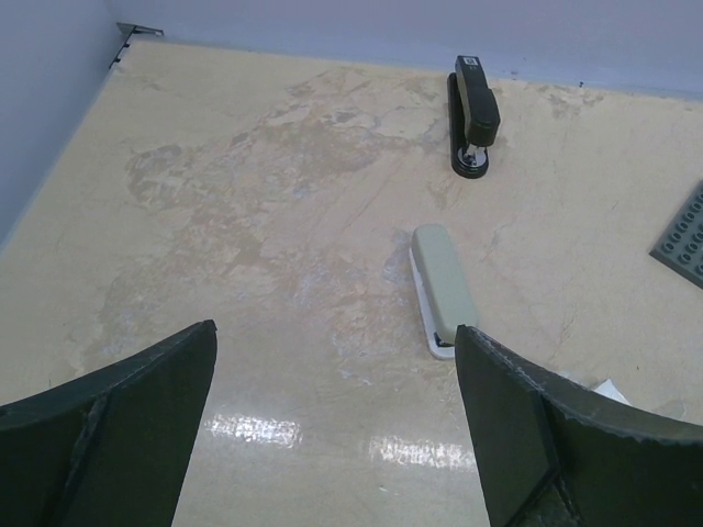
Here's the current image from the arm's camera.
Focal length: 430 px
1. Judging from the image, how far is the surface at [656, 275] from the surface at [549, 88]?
0.252 m
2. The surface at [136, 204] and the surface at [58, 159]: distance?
0.106 m
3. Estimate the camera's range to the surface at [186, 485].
0.286 m
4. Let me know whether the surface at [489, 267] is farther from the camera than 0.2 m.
yes
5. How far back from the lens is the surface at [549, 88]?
0.500 m
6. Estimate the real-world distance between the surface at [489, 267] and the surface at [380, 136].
0.181 m
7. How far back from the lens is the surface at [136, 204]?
0.398 m
